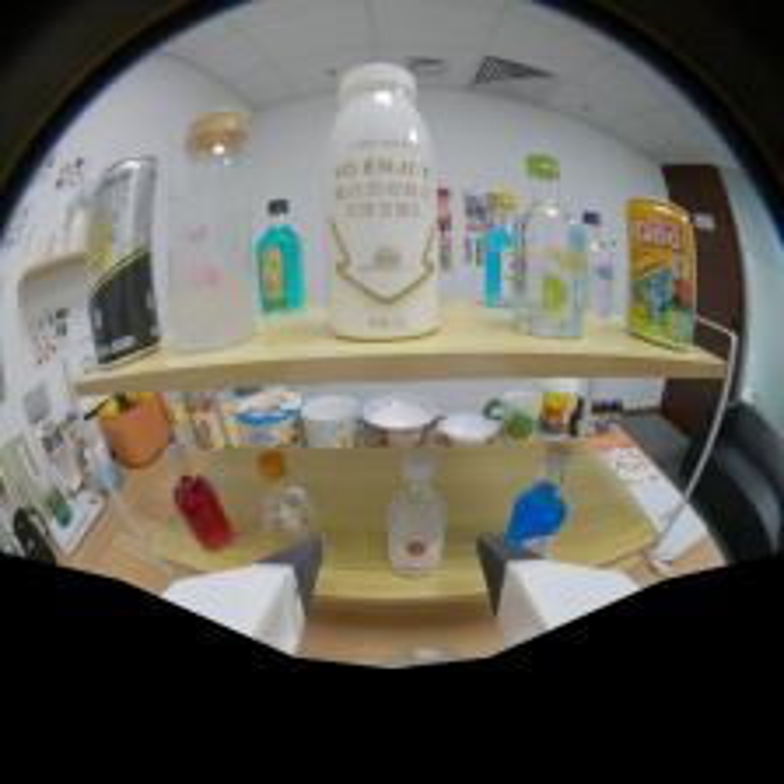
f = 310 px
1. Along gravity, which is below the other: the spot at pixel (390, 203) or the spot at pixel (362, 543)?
It's the spot at pixel (362, 543).
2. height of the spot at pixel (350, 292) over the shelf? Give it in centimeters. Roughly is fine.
It's 19 cm up.
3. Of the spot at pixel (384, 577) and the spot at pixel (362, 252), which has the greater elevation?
It's the spot at pixel (362, 252).
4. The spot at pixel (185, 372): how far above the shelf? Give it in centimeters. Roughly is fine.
Its height is 17 cm.
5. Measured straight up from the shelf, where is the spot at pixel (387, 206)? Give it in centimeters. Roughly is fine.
It's 23 cm up.
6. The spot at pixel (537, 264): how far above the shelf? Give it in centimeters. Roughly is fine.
It's 20 cm up.
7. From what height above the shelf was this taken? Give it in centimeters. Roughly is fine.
It's 20 cm up.
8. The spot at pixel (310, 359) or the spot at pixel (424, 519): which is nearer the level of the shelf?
The spot at pixel (424, 519) is lower.
